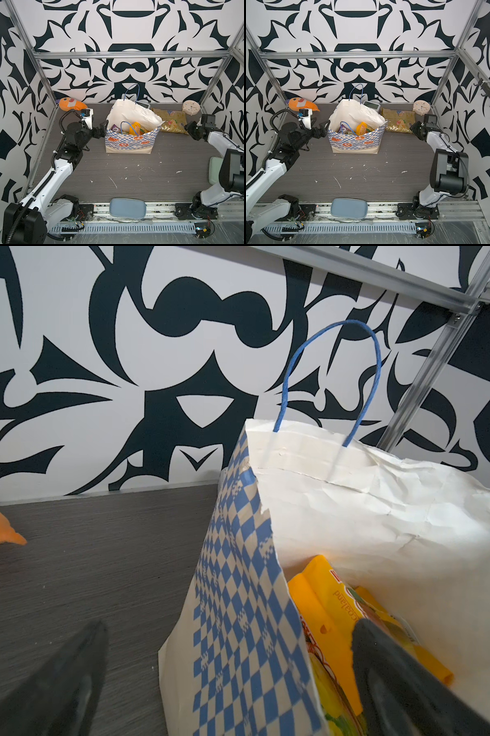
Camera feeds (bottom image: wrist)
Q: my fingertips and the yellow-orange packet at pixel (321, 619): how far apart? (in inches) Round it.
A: 9 inches.
